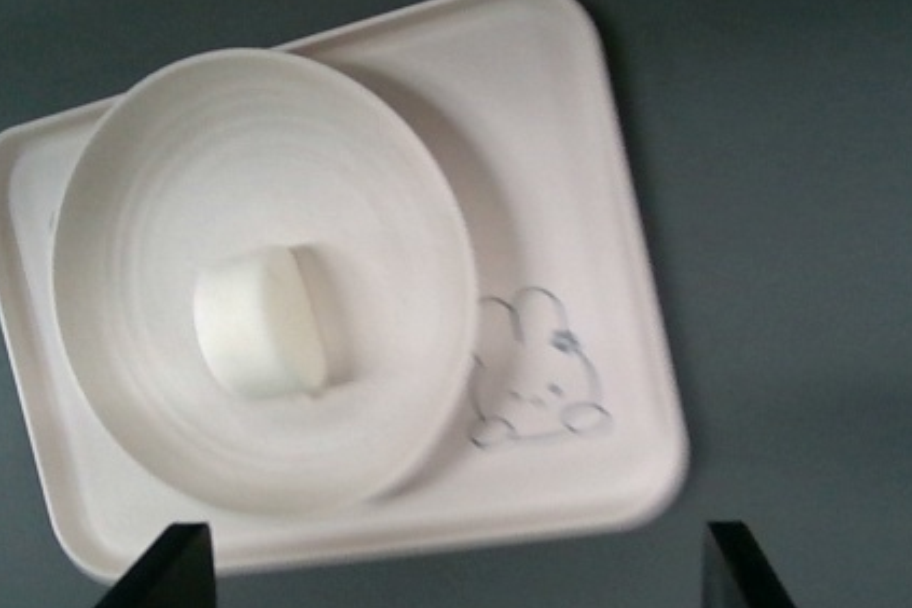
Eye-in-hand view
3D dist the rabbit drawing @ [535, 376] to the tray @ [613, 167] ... 90 mm
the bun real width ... 46 mm
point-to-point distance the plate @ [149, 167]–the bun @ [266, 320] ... 92 mm
